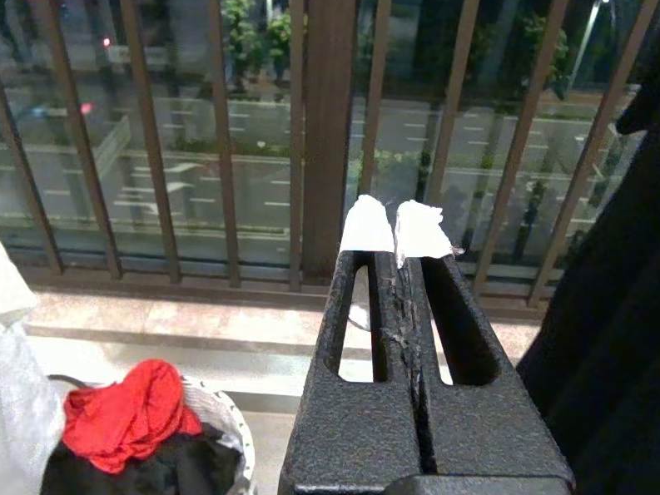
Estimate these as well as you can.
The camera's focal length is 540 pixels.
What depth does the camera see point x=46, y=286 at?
114.9 cm.
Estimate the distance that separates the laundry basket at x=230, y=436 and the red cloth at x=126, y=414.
16.6 cm.
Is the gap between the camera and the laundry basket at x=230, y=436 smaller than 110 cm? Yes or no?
Yes.
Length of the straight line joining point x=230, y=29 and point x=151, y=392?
58.5 cm.
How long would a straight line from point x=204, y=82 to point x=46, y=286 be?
59.0 cm.
